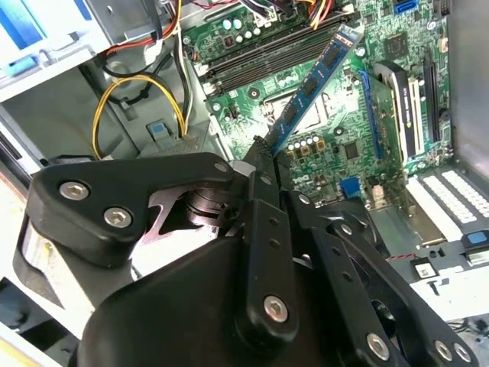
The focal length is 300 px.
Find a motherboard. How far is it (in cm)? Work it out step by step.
Location: (376, 129)
Edges: (209, 107), (449, 103)
Size in the image = sqrt((449 - 209)^2 + (107 - 103)^2) = 240 px
True size ≈ 25.9 cm
Distance = focal length * true size / size in the image = 300 * 25.9 / 240 = 32.4 cm
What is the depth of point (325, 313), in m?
0.08
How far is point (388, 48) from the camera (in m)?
0.29
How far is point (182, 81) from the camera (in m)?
0.32
